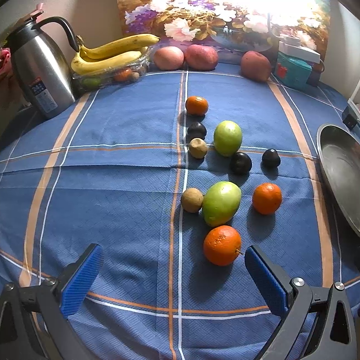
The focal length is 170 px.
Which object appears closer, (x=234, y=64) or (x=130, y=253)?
(x=130, y=253)

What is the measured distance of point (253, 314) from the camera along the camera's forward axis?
12.8 centimetres

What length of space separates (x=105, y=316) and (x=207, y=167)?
222mm

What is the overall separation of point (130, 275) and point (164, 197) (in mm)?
99

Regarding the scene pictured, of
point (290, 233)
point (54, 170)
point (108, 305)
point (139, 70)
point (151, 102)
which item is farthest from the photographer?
point (139, 70)

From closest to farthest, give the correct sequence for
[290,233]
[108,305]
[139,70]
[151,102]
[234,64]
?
1. [108,305]
2. [290,233]
3. [151,102]
4. [139,70]
5. [234,64]

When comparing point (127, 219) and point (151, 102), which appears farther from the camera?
point (151, 102)

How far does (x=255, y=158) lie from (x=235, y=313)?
199 mm

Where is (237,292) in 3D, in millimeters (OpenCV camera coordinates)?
(63, 117, 144)

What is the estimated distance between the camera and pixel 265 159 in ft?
0.685

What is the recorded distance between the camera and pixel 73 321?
0.121 m

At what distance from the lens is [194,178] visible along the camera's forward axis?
0.211 metres

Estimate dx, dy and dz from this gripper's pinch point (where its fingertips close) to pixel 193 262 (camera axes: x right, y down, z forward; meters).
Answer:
(0.021, 0.040, 0.037)

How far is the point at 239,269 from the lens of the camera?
0.514 ft

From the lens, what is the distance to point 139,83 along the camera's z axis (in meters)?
0.327

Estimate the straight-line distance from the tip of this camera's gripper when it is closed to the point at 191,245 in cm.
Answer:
5.5

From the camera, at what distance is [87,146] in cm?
24.6

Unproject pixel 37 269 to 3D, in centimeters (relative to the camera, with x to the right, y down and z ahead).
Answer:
(-20.5, 12.3, 15.2)

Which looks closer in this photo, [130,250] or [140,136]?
[130,250]

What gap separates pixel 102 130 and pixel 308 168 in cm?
34.3

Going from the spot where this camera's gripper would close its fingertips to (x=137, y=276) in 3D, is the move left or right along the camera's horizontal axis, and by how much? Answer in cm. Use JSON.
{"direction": "left", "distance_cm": 3.9}

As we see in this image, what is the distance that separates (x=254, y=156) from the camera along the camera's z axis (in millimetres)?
225

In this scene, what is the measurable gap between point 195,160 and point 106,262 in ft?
0.553

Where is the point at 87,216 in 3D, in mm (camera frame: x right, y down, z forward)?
(-118, 45, 191)

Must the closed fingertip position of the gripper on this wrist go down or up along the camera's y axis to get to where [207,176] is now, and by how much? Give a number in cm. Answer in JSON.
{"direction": "up", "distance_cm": 5.1}

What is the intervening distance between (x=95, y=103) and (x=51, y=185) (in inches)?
7.74

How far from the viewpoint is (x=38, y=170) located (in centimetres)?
23.3
